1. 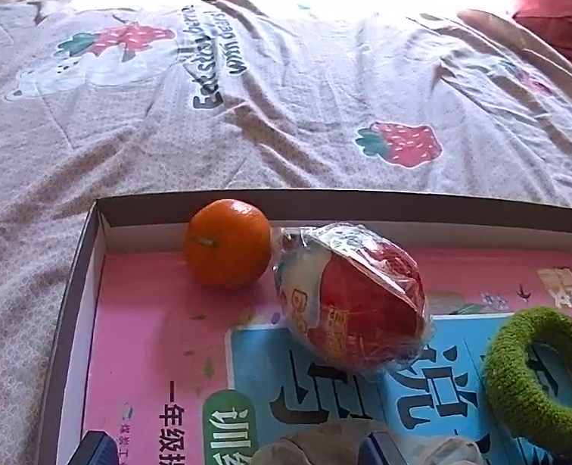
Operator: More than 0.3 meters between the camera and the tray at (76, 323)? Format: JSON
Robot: {"estimate": false}
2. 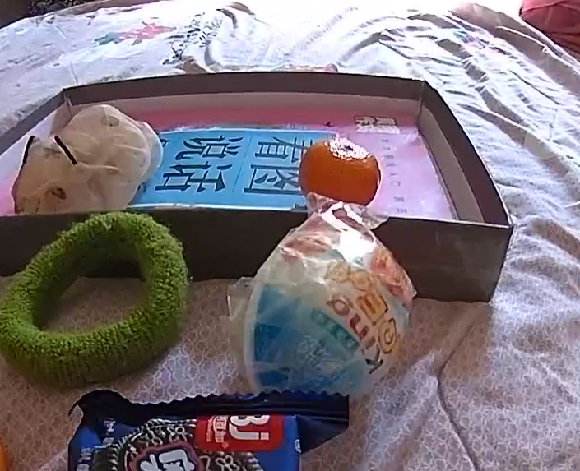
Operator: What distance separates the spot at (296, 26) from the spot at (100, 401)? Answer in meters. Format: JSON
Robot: {"estimate_m": 0.62}
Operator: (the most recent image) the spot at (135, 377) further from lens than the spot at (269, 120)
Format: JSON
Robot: {"estimate": false}
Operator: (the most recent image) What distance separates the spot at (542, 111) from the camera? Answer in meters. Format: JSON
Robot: {"estimate_m": 0.43}
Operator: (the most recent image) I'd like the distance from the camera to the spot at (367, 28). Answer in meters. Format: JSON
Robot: {"estimate_m": 0.63}
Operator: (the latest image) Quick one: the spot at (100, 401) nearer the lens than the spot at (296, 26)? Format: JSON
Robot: {"estimate": true}
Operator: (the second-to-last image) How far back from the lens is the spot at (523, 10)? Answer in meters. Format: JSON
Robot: {"estimate_m": 0.68}
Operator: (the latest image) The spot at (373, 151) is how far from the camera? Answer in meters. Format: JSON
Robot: {"estimate_m": 0.33}
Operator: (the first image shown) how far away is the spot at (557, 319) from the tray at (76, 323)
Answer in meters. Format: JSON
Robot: {"estimate_m": 0.22}
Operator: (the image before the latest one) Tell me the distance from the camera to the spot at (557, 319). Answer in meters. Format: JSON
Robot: {"estimate_m": 0.20}
